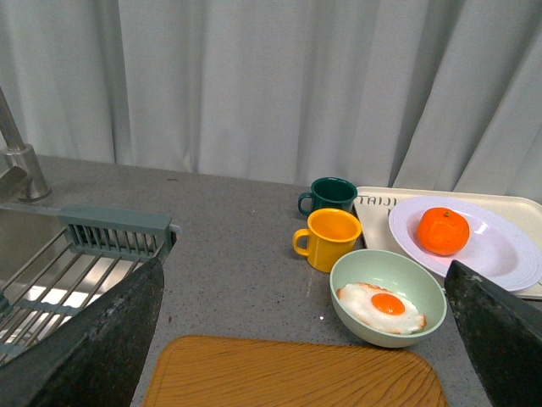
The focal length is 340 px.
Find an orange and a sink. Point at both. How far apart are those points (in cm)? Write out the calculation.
Orange: pixel (443, 231), depth ≈ 50.9 cm
Sink: pixel (51, 279), depth ≈ 53.6 cm
Gap in the image plane ≈ 61.8 cm
Depth gap = 53.6 - 50.9 = 2.7 cm
Straight-line distance = √(gap in the image plane² + depth gap²) = √(61.8² + 2.7²) = 61.9 cm
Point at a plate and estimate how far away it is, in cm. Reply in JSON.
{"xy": [496, 254], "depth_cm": 54.1}
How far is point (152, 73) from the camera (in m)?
0.602
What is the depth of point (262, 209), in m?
0.622
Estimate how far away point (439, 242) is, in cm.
51.3
